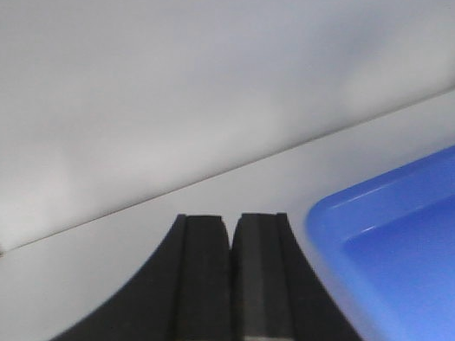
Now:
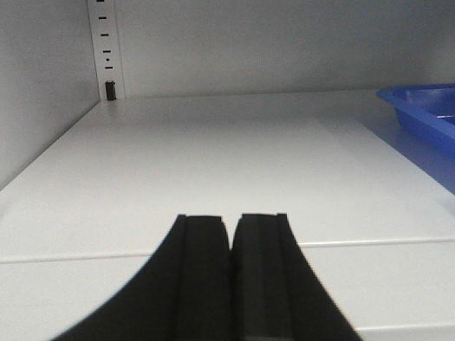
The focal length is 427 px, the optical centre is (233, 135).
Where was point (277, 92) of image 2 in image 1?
[187, 182]
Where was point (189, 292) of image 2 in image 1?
on the gripper
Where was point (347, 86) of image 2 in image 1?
[261, 151]
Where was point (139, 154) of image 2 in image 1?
out of view
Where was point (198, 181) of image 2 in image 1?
out of view
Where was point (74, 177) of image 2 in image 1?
out of view
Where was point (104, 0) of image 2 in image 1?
out of view
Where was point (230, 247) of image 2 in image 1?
on the gripper
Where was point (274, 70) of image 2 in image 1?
[175, 162]
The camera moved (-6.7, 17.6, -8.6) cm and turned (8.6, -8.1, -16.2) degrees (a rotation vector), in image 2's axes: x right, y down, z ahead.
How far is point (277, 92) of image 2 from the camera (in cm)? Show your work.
In image 1: (187, 182)
Lens distortion: small
Without the rotation = (187, 182) rotated by (-8.6, 8.1, 16.2) degrees = (226, 240)
Disparity in y = 240 - 92 = 148 px
Pixels from centre = 240 - 135 = 105 px
Depth = (focal length * move down - pixels from centre * move ahead) / disparity = (427 * 17.6 - 105 * (-8.6)) / 148 = (7515.2 - (-903)) / 148 = 8418.2 / 148 = 56.9 cm
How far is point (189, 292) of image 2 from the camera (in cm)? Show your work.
In image 1: it moves with the camera, so can't triangulate
Depth ~ 8.3 cm
